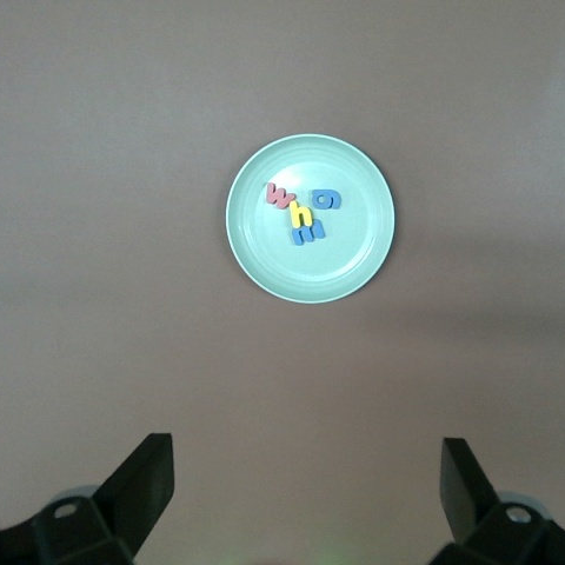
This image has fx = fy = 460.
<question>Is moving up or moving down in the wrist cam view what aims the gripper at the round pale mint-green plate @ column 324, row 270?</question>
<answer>Up.</answer>
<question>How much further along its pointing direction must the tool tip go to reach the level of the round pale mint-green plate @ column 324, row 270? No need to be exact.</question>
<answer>16 in.</answer>
